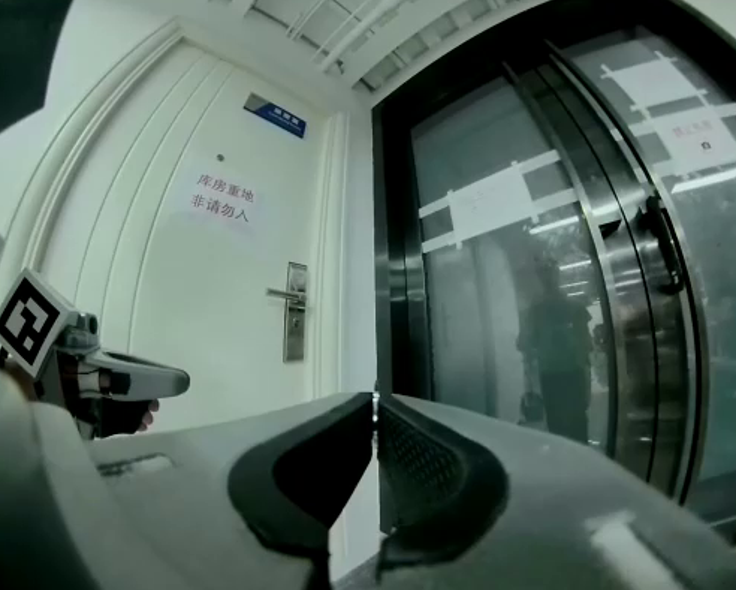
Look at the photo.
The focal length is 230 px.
How much distance separates the camera from pixel (319,309)?
=> 75.5 centimetres
How much distance separates the camera from pixel (537,360)?
=> 57.6 centimetres
How much distance separates the camera from pixel (198,120)?
=> 51.2 centimetres
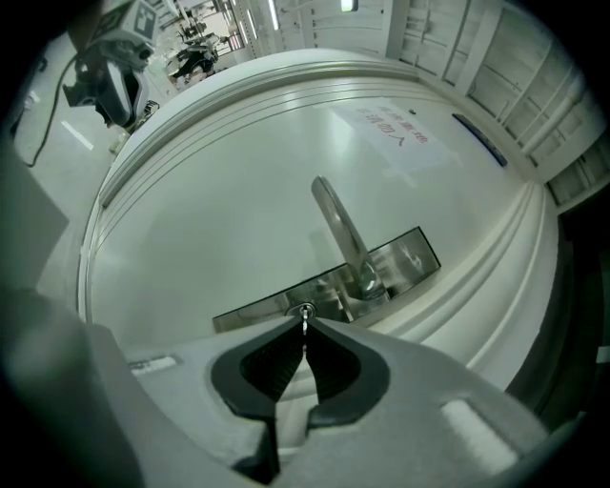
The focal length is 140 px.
How much distance separates the camera from pixel (376,291)?
=> 10.9 centimetres
How much distance separates the camera from pixel (410,213)?
=> 18.7 centimetres
How much distance separates the camera from pixel (427,176)?
=> 20.4 centimetres
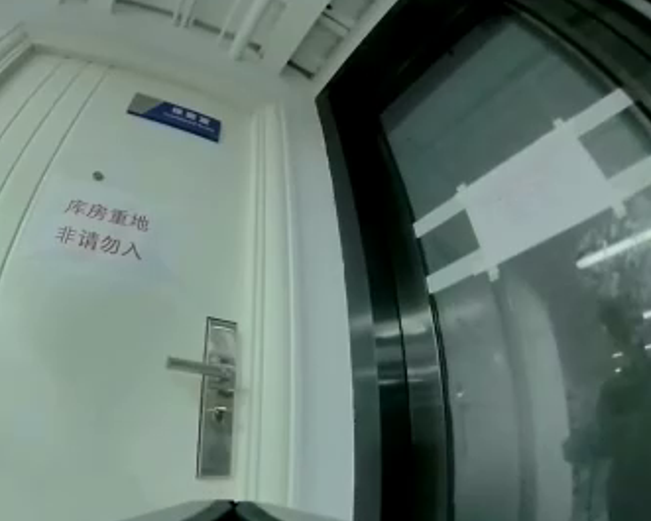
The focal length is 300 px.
How much distance separates the camera from pixel (410,93)?
=> 107.4 centimetres
How much distance separates the camera from pixel (242,329)?
=> 60.4 centimetres
How much distance separates the camera from pixel (417,246)?
=> 85.9 centimetres
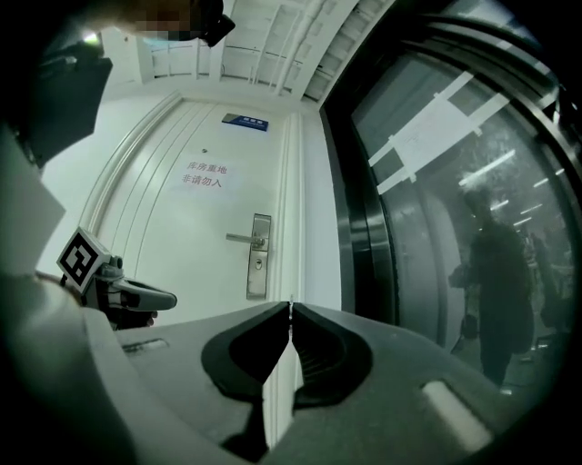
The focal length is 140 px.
How much distance separates the camera from pixel (248,240)?
=> 44.7 centimetres
How much distance separates the camera from pixel (359,134)?
=> 67.7 centimetres
How much distance separates the camera from pixel (173,266)?
=> 38.0 centimetres
